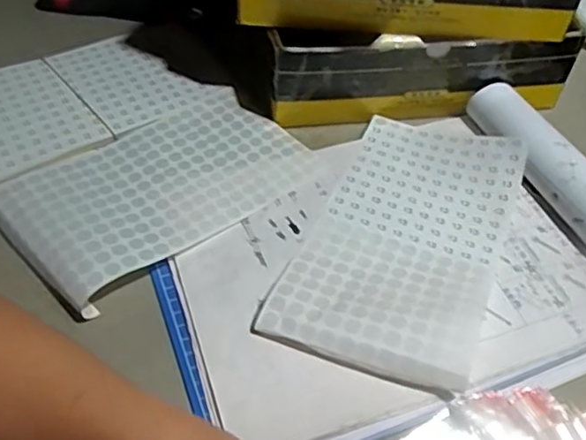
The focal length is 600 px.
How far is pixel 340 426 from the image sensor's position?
328 millimetres

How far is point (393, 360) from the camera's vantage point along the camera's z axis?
1.110ft

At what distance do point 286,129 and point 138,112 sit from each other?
119 millimetres

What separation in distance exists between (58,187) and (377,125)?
24.6 centimetres

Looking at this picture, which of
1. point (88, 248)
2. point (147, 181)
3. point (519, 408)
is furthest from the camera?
point (147, 181)

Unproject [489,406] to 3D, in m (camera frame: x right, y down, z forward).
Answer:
(0.110, 0.104, 0.334)

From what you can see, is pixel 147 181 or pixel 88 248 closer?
pixel 88 248

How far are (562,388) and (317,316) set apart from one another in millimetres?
151

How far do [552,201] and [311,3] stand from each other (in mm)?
221

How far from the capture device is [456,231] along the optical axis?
41.9cm

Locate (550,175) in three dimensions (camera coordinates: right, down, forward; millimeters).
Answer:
(182, -31, 422)

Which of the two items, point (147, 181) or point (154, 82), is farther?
point (154, 82)

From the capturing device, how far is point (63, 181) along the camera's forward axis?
0.420m

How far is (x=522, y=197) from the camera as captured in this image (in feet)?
1.413

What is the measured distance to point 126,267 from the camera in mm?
369

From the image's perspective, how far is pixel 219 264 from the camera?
1.295 feet

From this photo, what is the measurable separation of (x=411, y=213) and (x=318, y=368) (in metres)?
0.139

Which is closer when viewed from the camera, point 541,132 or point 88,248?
point 88,248

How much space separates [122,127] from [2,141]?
0.285 feet

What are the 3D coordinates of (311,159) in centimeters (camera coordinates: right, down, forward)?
(1.4, -4.6, 46.1)

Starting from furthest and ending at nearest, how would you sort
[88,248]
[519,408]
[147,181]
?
[147,181] > [88,248] > [519,408]

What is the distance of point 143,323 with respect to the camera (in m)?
0.376

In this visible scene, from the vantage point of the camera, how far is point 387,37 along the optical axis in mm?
449
